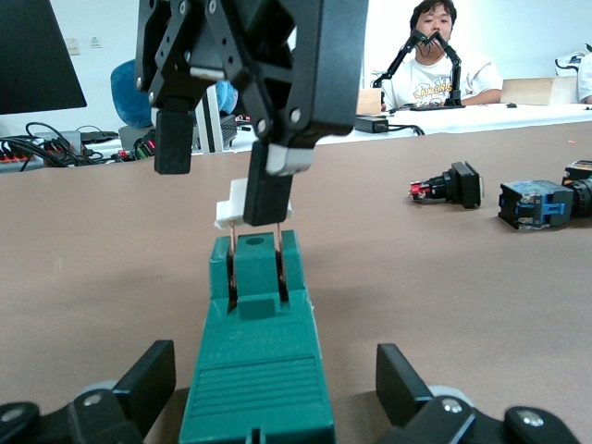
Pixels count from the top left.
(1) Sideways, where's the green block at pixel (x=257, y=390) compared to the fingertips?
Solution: 0.1 inches to the left
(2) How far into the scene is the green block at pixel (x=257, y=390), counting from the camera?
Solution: about 4.3 inches
